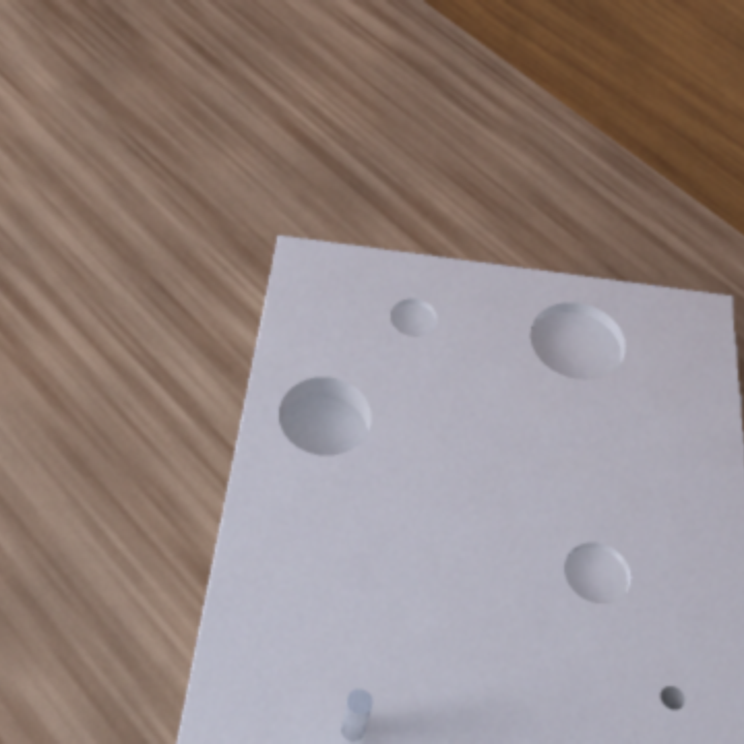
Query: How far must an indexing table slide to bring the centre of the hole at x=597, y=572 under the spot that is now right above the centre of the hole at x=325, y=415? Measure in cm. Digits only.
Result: 9.9
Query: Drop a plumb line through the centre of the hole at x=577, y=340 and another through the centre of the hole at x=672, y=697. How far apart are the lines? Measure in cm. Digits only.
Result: 12.6
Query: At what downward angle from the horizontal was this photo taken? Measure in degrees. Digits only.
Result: 55
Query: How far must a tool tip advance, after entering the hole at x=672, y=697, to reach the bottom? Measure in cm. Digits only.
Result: 1.1
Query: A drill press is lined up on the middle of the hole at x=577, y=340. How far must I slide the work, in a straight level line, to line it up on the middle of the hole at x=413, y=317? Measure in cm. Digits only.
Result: 5.7
